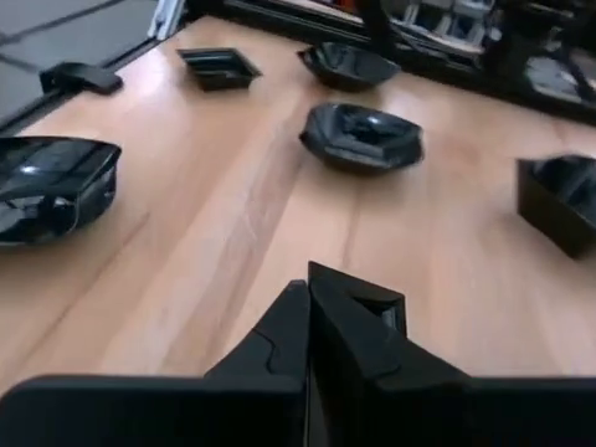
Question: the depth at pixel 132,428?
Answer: 0.035 meters or so.

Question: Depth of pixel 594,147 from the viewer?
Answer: About 0.439 meters from the camera.

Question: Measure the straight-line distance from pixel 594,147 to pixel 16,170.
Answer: Approximately 0.511 meters.

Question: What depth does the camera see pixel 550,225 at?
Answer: The camera is 0.293 meters from pixel 550,225.

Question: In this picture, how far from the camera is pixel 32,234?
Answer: 0.174 meters.

